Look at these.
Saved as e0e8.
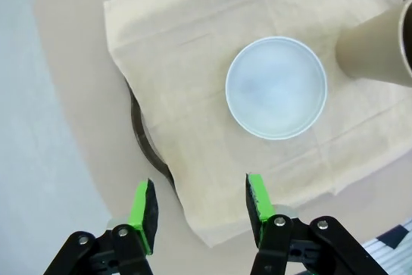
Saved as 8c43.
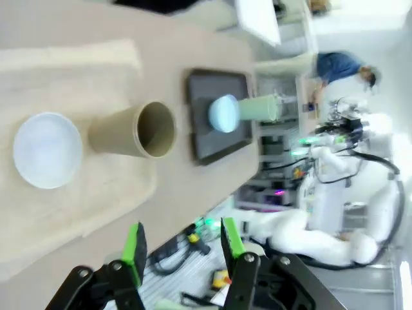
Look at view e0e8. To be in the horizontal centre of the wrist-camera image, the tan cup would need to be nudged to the left.
